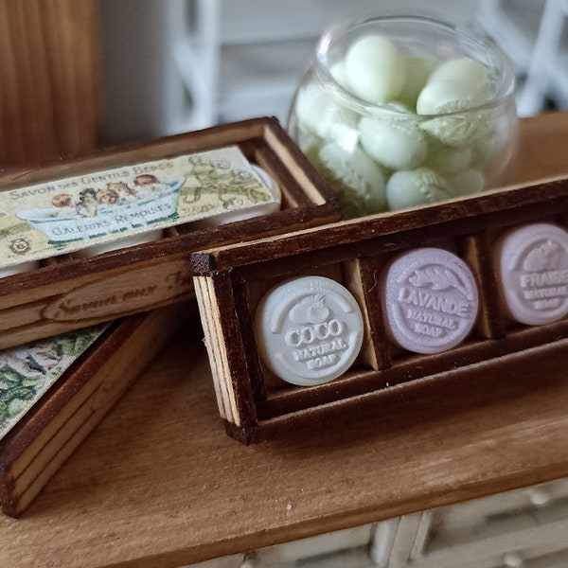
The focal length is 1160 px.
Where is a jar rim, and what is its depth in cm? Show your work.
Position in the image: (425, 24)
Endpoints: (317, 48), (512, 67)
Size in pixels = sqrt((512 - 317)^2 + (67 - 48)^2) = 196 px
Actual size ≈ 2.2 cm
Depth = focal length * actual size / size in pixels = 1160 * 2.2 / 196 = 13.0 cm
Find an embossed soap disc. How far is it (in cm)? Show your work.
Position in the image: (309, 330)
Endpoints: (293, 383), (324, 277)
Size in pixels = sqrt((324 - 293)^2 + (383 - 277)^2) = 110 px
Actual size ≈ 1.0 cm
Depth = focal length * actual size / size in pixels = 1160 * 1.0 / 110 = 10.5 cm
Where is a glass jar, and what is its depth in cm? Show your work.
Position in the image: (405, 113)
Endpoints: (290, 118), (515, 109)
Size in pixels = sqrt((515 - 290)^2 + (118 - 109)^2) = 225 px
Actual size ≈ 2.3 cm
Depth = focal length * actual size / size in pixels = 1160 * 2.3 / 225 = 11.9 cm
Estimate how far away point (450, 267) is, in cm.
11.1
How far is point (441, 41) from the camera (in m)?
0.14
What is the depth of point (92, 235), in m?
0.11
